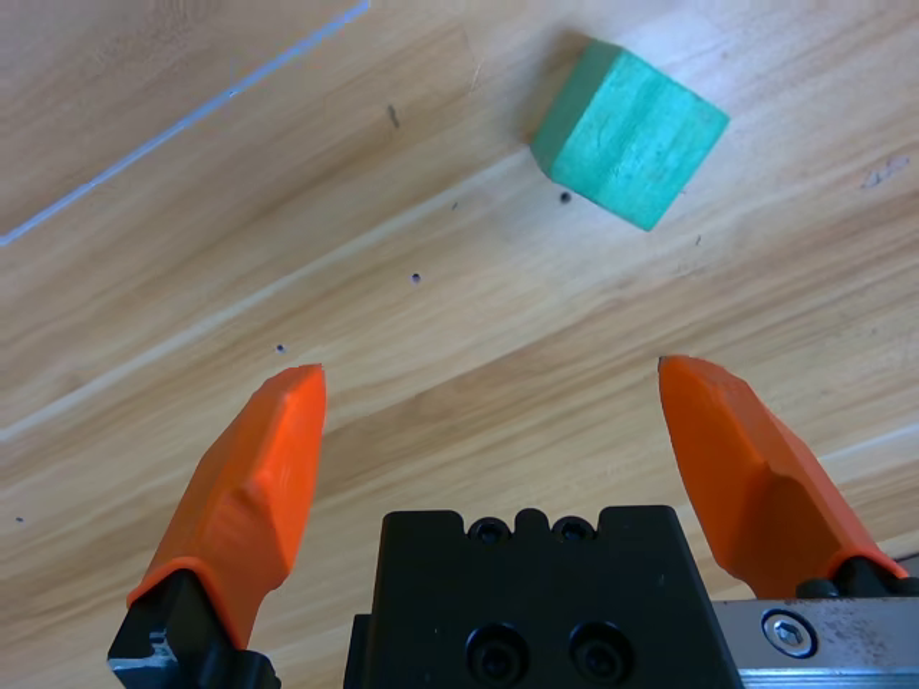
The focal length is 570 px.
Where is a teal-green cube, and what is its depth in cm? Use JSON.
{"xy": [628, 131], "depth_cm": 16.5}
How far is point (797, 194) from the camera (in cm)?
21.8
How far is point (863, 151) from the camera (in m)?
0.210
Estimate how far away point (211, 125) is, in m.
0.199
